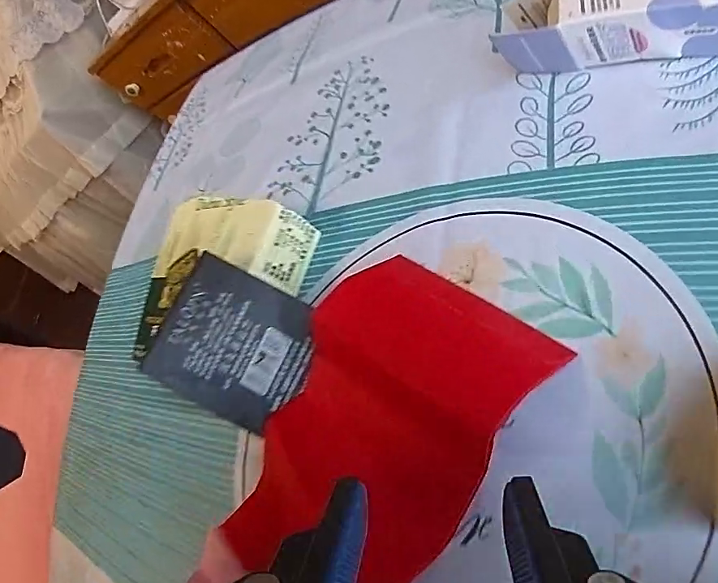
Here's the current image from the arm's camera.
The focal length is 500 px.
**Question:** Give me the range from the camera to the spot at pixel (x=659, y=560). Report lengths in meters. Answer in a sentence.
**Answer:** The camera is separated from the spot at pixel (x=659, y=560) by 0.104 m.

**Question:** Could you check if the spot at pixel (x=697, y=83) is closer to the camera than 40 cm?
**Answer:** yep

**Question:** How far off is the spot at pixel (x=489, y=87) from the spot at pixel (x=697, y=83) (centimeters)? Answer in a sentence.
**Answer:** The real-world distance between the spot at pixel (x=697, y=83) and the spot at pixel (x=489, y=87) is approximately 9.8 cm.

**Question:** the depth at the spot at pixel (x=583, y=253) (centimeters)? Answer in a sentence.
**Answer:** The spot at pixel (x=583, y=253) appears at a camera distance of 15.9 cm.

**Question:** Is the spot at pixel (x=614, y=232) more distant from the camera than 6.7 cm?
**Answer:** yep

